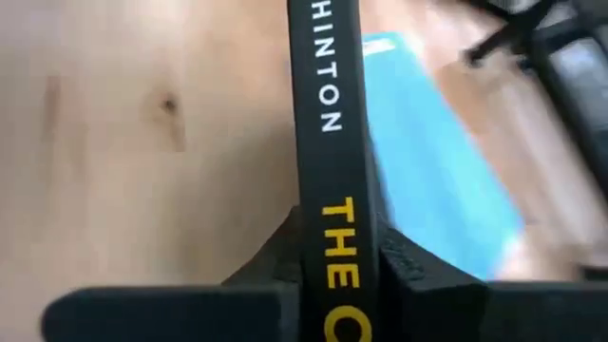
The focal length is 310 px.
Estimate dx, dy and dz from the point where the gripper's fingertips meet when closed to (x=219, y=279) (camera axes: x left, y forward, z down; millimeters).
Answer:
(49, 34, 33)

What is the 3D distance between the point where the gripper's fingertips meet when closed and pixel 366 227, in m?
0.049

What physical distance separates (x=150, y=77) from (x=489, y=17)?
55.5cm

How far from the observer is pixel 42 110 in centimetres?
13.4

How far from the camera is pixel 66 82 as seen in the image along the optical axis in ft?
0.473

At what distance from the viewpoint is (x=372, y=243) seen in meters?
0.060

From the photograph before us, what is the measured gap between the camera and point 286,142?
0.195 meters

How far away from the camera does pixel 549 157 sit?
16.15 inches

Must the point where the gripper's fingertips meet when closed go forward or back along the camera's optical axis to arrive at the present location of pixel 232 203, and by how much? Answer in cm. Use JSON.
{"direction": "forward", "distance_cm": 5.2}

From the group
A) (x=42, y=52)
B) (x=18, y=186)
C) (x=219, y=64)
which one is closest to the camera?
(x=18, y=186)

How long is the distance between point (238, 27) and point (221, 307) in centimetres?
21.8

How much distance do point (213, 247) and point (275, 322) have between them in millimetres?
122

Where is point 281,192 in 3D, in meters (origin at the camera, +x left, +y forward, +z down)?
(0.012, 0.179, 0.014)

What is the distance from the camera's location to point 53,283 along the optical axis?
0.373 feet

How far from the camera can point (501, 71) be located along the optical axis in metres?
0.446

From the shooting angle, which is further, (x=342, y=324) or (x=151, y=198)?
(x=151, y=198)

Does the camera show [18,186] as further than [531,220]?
No

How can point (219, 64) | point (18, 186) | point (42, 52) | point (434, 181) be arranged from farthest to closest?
1. point (434, 181)
2. point (219, 64)
3. point (42, 52)
4. point (18, 186)

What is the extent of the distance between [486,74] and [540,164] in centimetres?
13.6

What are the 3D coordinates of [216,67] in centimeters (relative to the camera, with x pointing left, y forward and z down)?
(5.4, 19.1, -6.3)

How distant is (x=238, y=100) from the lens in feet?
0.624

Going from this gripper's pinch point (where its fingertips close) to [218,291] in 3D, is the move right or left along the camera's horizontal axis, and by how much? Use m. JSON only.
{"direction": "left", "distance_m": 0.020}

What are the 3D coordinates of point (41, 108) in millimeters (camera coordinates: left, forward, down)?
(115, 134, -27)

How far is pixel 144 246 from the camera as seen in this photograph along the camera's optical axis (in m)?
0.133

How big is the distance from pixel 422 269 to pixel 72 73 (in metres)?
0.173

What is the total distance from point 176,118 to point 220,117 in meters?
0.025

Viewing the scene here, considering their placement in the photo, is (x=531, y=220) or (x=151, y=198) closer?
(x=151, y=198)
